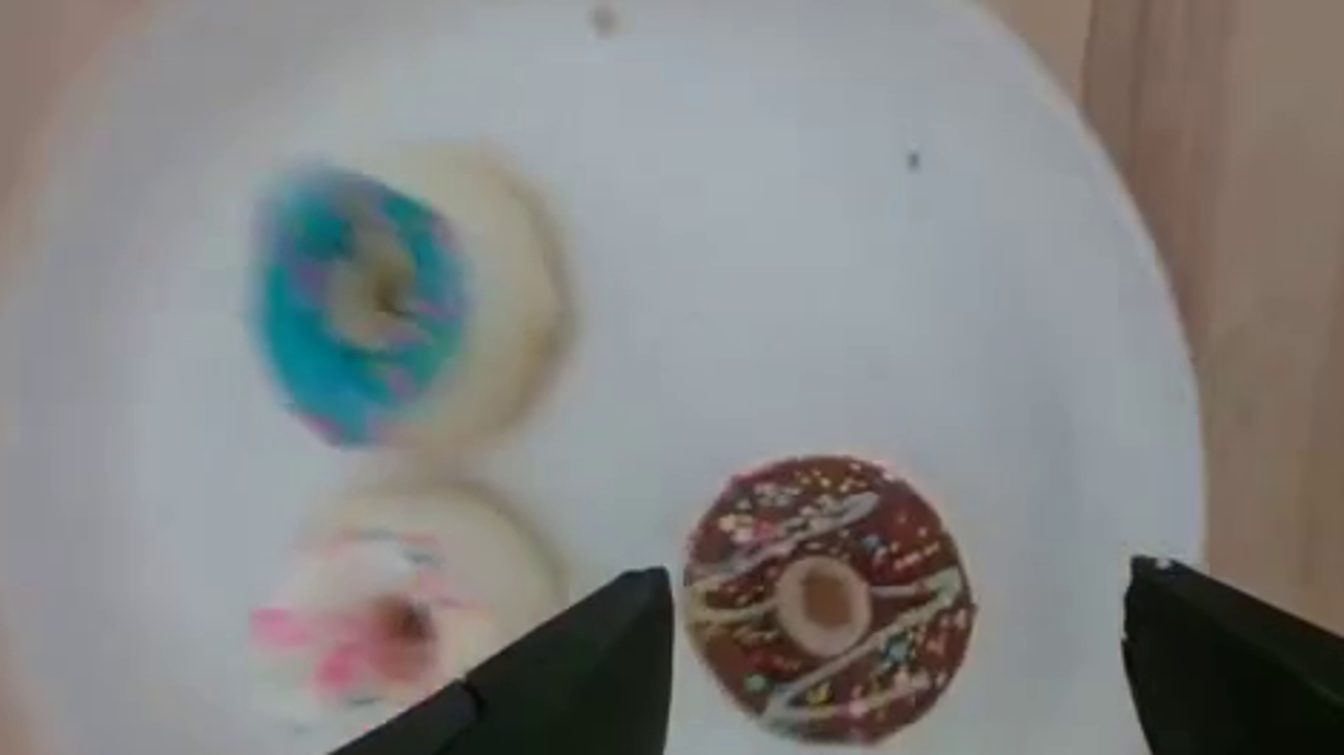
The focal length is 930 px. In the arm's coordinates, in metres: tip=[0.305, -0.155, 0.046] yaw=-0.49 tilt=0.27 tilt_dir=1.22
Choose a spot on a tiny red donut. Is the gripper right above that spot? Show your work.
Tiny red donut: pixel (827, 581)
Where the gripper would land: (880, 532)
Error right in the image: about -0.008 m
Error up in the image: about -0.008 m
Image right, in the arm's axes = (cos(yaw), sin(yaw)) = (cos(-0.49), sin(-0.49)) = (0.882, -0.471)
Image up, in the arm's axes = (-sin(yaw), cos(yaw)) = (0.471, 0.882)
Move = error right * image right + error up * image up = -0.008 * (0.882, -0.471) + (-0.008) * (0.471, 0.882) = (-0.011, -0.003) m
Goal = tip + move = (0.305, -0.155) + (-0.011, -0.003) = (0.294, -0.158) m
Distance to move = sqrt((-0.011)^2 + (-0.003)^2) = 0.011 m
Lined up (within 0.02 m)? 0.011 < 0.02, so yes
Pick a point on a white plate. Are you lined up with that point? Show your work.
White plate: pixel (845, 301)
Where the gripper would land: (880, 532)
Error right in the image: about -0.005 m
Error up in the image: about 0.036 m
Image right, in the arm's axes = (cos(yaw), sin(yaw)) = (cos(-0.49), sin(-0.49)) = (0.882, -0.471)
Image up, in the arm's axes = (-sin(yaw), cos(yaw)) = (0.471, 0.882)
Move = error right * image right + error up * image up = -0.005 * (0.882, -0.471) + 0.036 * (0.471, 0.882) = (0.013, 0.034) m
Goal = tip + move = (0.305, -0.155) + (0.013, 0.034) = (0.318, -0.121) m
Distance to move = sqrt(0.013^2 + 0.034^2) = 0.036 m
Lined up (within 0.02 m)? 0.036 >= 0.02, so no
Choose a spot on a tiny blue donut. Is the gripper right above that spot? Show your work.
Tiny blue donut: pixel (361, 270)
Where the gripper would land: (880, 532)
Error right in the image: about -0.081 m
Error up in the image: about 0.041 m
Image right, in the arm's axes = (cos(yaw), sin(yaw)) = (cos(-0.49), sin(-0.49)) = (0.882, -0.471)
Image up, in the arm's axes = (-sin(yaw), cos(yaw)) = (0.471, 0.882)
Move = error right * image right + error up * image up = -0.081 * (0.882, -0.471) + 0.041 * (0.471, 0.882) = (-0.052, 0.074) m
Goal = tip + move = (0.305, -0.155) + (-0.052, 0.074) = (0.253, -0.081) m
Distance to move = sqrt((-0.052)^2 + 0.074^2) = 0.090 m
Lined up (within 0.02 m)? 0.090 >= 0.02, so no
